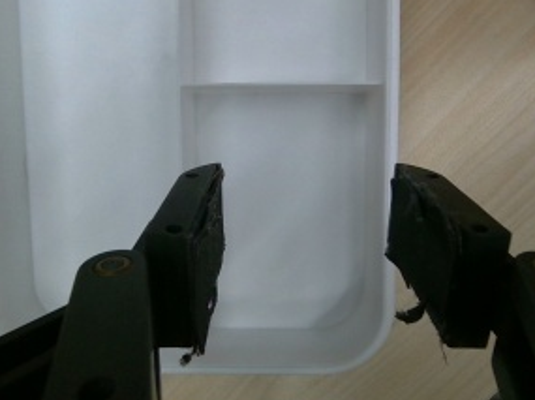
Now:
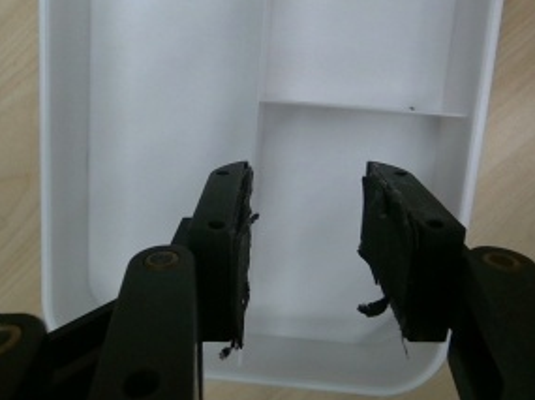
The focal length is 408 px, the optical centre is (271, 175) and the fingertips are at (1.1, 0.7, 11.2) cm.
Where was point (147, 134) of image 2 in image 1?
[82, 134]
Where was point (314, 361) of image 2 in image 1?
[268, 348]
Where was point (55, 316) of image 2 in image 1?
out of view
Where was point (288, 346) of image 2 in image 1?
[242, 337]
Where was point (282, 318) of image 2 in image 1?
[234, 311]
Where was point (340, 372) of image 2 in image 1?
[293, 356]
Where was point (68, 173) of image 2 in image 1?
[3, 178]
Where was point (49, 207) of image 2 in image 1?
out of view
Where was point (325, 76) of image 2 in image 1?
[249, 57]
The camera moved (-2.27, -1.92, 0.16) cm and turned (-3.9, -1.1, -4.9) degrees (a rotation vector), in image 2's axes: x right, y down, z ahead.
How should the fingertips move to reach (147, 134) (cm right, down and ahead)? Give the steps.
Match in image 1: (82, 134)
Lens distortion: small
With the camera's turn undone = (82, 134) rotated by (3.9, 1.1, 4.9) degrees = (95, 90)
Disparity in x = 95 − 147 = -52 px
Pixels from centre = 95 − 271 = -176 px
Depth = (focal length × move right − pixels from centre × move ahead) ÷ disparity = (408 × (-2.27) − (-176) × 0.16) ÷ (-52) = (-926.16 − (-28.16)) ÷ (-52) = -898 ÷ (-52) = 17.3 cm
Right of the camera = (x − centre x) × depth ÷ focal length = (147 − 271) × 17.3 ÷ 408 = -5.3 cm
Down from the camera = (y − centre y) × depth ÷ focal length = (134 − 175) × 17.3 ÷ 408 = -1.7 cm
Offset = (right, down, depth) − fingertips = (-5.3, -1.7, 17.3) − (1.1, 0.7, 11.2) = (-6.4, -2.4, 6.1) cm
Between the fingers? no
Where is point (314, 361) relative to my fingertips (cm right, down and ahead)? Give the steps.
Match in image 1: (268, 348)
Lens distortion: small
With the camera's turn undone = (268, 348) rotated by (3.9, 1.1, 4.9) degrees = (263, 316)
Disparity in x = 263 − 314 = -51 px
Pixels from centre = 263 − 271 = -8 px
Depth = (focal length × move right − pixels from centre × move ahead) ÷ disparity = (408 × (-2.27) − (-8) × 0.16) ÷ (-51) = (-926.16 − (-1.28)) ÷ (-51) = -924.88 ÷ (-51) = 18.1 cm
Right of the camera = (x − centre x) × depth ÷ focal length = (314 − 271) × 18.1 ÷ 408 = 1.9 cm
Down from the camera = (y − centre y) × depth ÷ focal length = (361 − 175) × 18.1 ÷ 408 = 8.3 cm
Offset = (right, down, depth) − fingertips = (1.9, 8.3, 18.1) − (1.1, 0.7, 11.2) = (0.8, 7.6, 6.9) cm
Between the fingers? no
